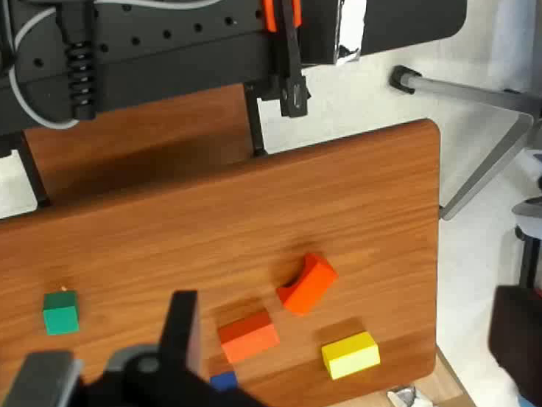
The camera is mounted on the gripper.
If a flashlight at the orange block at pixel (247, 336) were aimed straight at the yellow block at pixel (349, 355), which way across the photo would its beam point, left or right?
Right.
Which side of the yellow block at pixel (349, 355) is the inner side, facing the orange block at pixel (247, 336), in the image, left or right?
Left.
